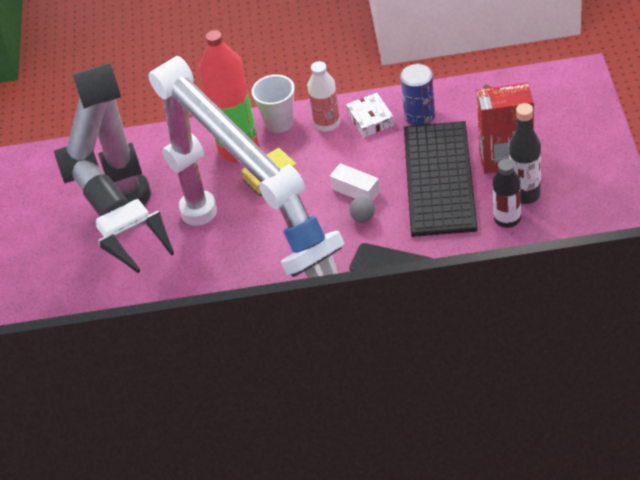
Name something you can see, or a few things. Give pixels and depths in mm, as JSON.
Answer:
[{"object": "bottle", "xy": [506, 195], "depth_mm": 2723}, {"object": "box", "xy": [499, 121], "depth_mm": 2787}]

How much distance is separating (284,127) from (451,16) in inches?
51.14

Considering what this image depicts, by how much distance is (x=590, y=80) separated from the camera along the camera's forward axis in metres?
3.04

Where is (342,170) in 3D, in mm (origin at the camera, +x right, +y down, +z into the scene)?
(45, -140, 2890)

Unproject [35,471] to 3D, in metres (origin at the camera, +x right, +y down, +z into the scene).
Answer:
(-0.530, 0.431, 2.665)

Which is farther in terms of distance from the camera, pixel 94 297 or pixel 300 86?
pixel 300 86

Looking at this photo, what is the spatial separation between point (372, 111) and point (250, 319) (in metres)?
0.77

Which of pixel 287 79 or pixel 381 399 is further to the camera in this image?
pixel 287 79

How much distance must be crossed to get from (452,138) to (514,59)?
1370mm

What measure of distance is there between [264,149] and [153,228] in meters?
0.45

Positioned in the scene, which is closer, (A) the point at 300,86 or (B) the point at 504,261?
(B) the point at 504,261

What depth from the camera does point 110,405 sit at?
2.54 meters

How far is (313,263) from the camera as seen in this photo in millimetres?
2526

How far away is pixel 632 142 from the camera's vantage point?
2.90 meters

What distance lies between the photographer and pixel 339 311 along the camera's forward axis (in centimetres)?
240.8

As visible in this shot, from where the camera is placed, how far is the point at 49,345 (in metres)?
2.40

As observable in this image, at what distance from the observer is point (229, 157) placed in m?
2.99

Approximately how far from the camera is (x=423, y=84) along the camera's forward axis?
2.92 m
